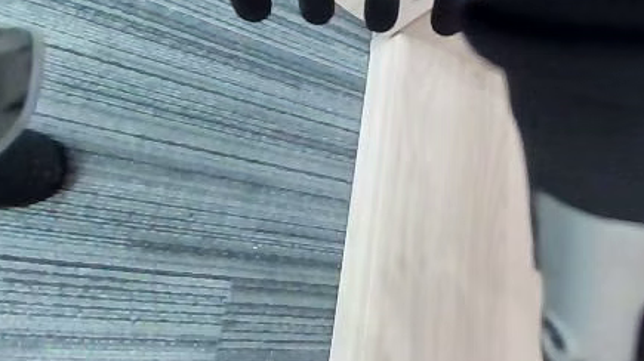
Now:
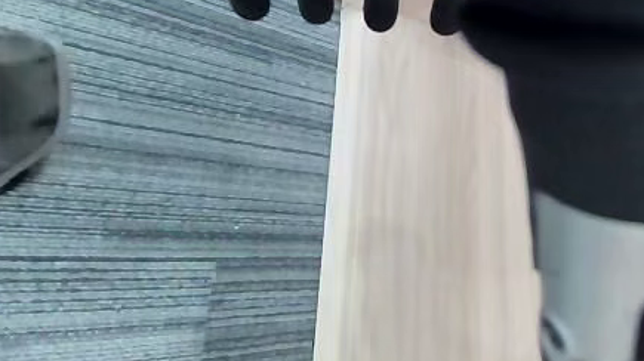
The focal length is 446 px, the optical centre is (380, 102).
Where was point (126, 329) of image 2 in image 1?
[140, 341]
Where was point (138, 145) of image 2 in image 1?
[167, 160]
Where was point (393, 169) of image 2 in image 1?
[414, 197]
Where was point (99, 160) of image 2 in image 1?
[130, 172]
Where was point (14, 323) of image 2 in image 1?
[34, 324]
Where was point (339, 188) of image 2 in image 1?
[360, 215]
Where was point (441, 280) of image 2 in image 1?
[463, 319]
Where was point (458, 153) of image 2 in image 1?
[485, 185]
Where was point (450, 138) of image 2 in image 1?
[477, 169]
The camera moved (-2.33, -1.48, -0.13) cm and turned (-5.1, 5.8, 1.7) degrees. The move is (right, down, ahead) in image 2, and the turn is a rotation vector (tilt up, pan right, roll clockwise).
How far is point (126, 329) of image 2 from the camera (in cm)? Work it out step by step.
Same point in image 1: (140, 341)
Lens distortion: small
With the camera's turn undone = (140, 341) rotated by (5.1, -5.8, -1.7) degrees = (98, 312)
Parallax in x = 98 − 126 = -28 px
Pixels from centre = 98 − 380 = -282 px
Depth = (focal length × move right − pixels from centre × move ahead) ÷ parallax = (446 × (-2.33) − (-282) × (-0.13)) ÷ (-28) = (-1039.18 − 36.66) ÷ (-28) = -1075.84 ÷ (-28) = 38.4 cm
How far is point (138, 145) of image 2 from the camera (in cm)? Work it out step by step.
Same point in image 1: (167, 160)
Lens distortion: small
With the camera's turn undone = (167, 160) rotated by (5.1, -5.8, -1.7) degrees = (112, 129)
Parallax in x = 112 − 138 = -26 px
Pixels from centre = 112 − 380 = -268 px
Depth = (focal length × move right − pixels from centre × move ahead) ÷ parallax = (446 × (-2.33) − (-268) × (-0.13)) ÷ (-26) = (-1039.18 − 34.84) ÷ (-26) = -1074.02 ÷ (-26) = 41.3 cm
